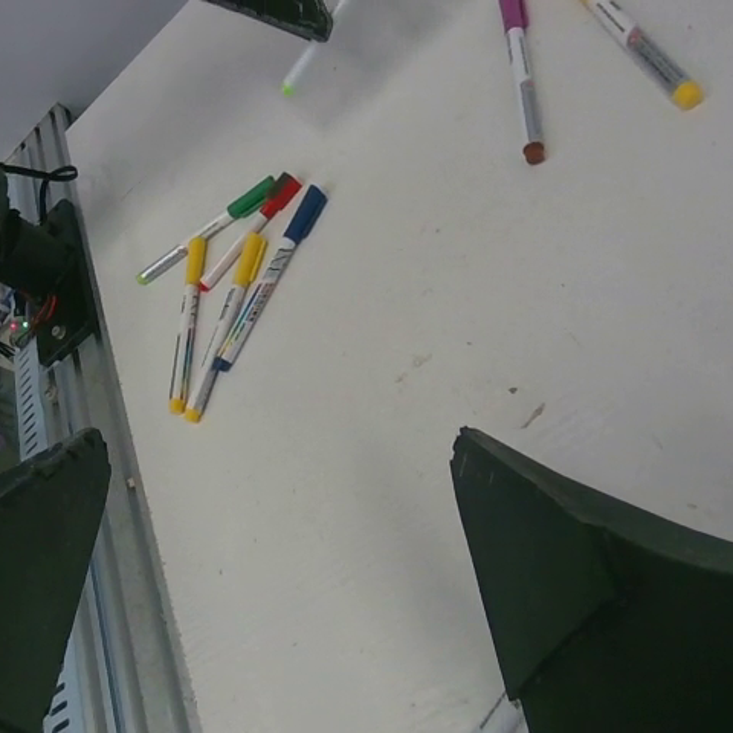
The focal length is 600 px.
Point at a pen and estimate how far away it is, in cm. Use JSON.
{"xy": [300, 228], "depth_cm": 40.0}
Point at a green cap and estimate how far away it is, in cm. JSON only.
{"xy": [255, 197], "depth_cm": 43.8}
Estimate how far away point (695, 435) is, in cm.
23.5
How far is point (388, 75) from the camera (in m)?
0.416
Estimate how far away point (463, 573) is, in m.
0.266
